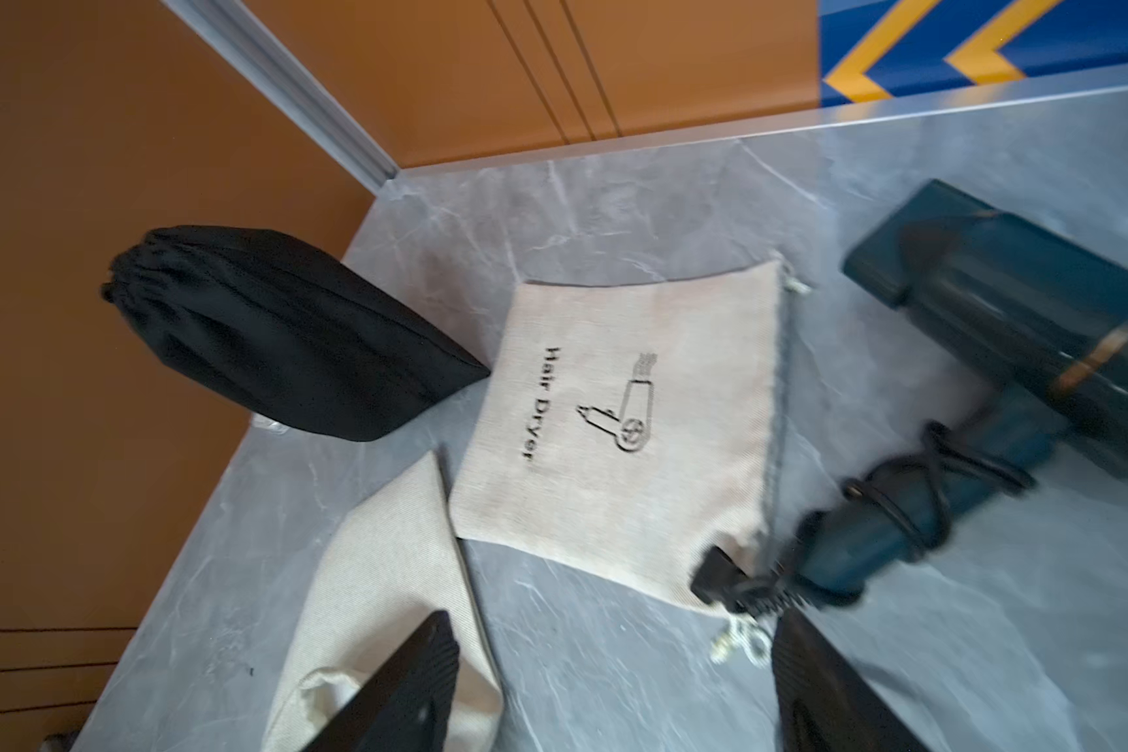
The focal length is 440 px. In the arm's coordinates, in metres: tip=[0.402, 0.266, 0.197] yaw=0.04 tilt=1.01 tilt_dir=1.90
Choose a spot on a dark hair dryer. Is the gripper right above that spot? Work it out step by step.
Dark hair dryer: pixel (1059, 325)
Going straight down, the gripper lands at: (750, 634)
Offset right in the picture: about 0.150 m
Offset up in the picture: about 0.109 m
Picture right, in the arm's axes = (cos(yaw), sin(yaw)) = (cos(0.04), sin(0.04)) = (0.999, 0.040)
Picture up, in the arm's axes = (-sin(yaw), cos(yaw)) = (-0.040, 0.999)
Move = offset right * picture right + offset up * picture up = 0.150 * (0.999, 0.040) + 0.109 * (-0.040, 0.999) = (0.145, 0.115) m
Target = tip + move = (0.402, 0.266) + (0.145, 0.115) = (0.547, 0.381) m
Distance to move = sqrt(0.145^2 + 0.115^2) = 0.185 m
Lined up (within 0.02 m)? 0.185 >= 0.02, so no
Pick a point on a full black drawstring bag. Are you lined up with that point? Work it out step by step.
Full black drawstring bag: pixel (285, 332)
Going straight down, the gripper lands at: (750, 634)
Offset right in the picture: about -0.256 m
Offset up in the picture: about 0.160 m
Picture right, in the arm's axes = (cos(yaw), sin(yaw)) = (cos(0.04), sin(0.04)) = (0.999, 0.040)
Picture up, in the arm's axes = (-sin(yaw), cos(yaw)) = (-0.040, 0.999)
Move = offset right * picture right + offset up * picture up = -0.256 * (0.999, 0.040) + 0.160 * (-0.040, 0.999) = (-0.262, 0.150) m
Target = tip + move = (0.402, 0.266) + (-0.262, 0.150) = (0.140, 0.416) m
Distance to move = sqrt((-0.262)^2 + 0.150^2) = 0.302 m
Lined up (within 0.02 m)? 0.302 >= 0.02, so no
